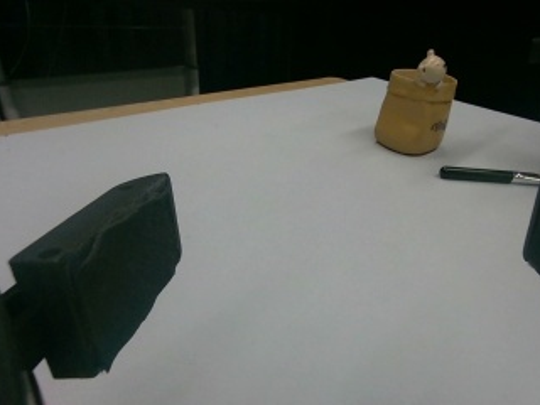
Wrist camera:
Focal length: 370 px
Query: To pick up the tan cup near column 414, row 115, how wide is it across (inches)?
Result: Roughly 2.8 inches.
